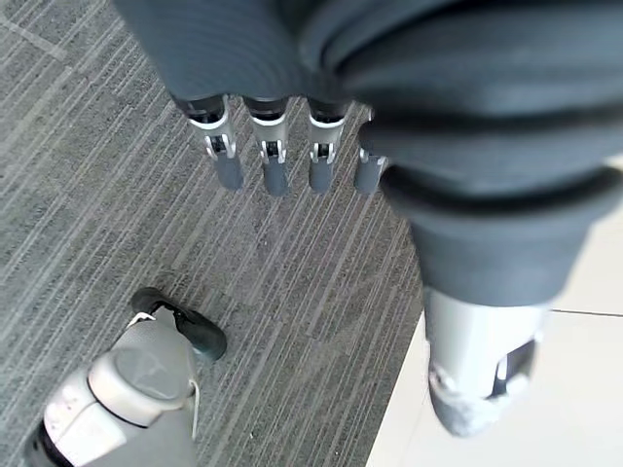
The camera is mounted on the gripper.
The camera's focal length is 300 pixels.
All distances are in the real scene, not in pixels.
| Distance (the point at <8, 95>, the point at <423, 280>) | 74.4cm |
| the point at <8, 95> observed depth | 49.8cm |
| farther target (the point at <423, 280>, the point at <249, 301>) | the point at <249, 301> |
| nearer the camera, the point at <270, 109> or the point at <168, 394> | the point at <270, 109> |
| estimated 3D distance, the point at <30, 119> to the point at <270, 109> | 63.2cm |
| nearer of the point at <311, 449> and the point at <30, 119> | the point at <30, 119> |
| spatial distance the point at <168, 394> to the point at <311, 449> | 51.4cm |
